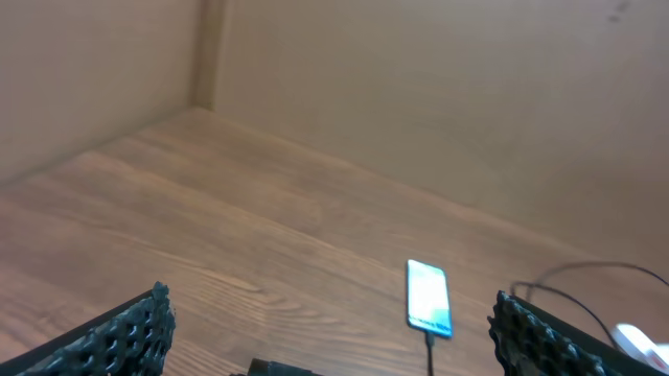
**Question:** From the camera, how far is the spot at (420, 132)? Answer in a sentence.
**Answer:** From the look of it, the spot at (420, 132) is 35.8 in from the camera.

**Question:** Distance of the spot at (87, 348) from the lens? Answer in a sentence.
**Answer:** The range from the camera to the spot at (87, 348) is 2.6 in.

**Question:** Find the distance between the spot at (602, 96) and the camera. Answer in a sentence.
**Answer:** The estimated depth of the spot at (602, 96) from the camera is 30.6 in.

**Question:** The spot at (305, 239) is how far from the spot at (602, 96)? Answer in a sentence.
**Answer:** The segment joining the spot at (602, 96) and the spot at (305, 239) has a length of 29.7 in.

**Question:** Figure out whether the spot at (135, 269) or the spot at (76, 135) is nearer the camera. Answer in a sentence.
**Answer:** Weighing the spot at (76, 135) against the spot at (135, 269) for camera distance, the nearer is the spot at (135, 269).

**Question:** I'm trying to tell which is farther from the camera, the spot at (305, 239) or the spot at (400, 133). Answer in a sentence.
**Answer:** Of the two, the spot at (305, 239) and the spot at (400, 133), the farther is the spot at (400, 133).

